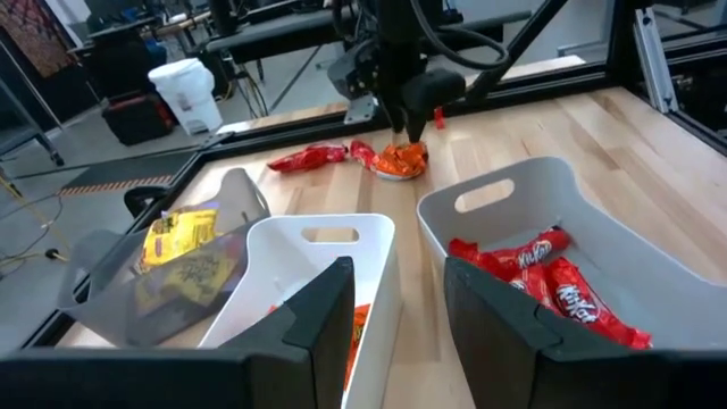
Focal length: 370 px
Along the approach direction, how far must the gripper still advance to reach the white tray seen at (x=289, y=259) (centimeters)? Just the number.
22.2
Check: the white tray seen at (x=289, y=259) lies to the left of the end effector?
yes
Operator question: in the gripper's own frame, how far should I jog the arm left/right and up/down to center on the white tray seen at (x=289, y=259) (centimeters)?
left by 8.6 and down by 11.4
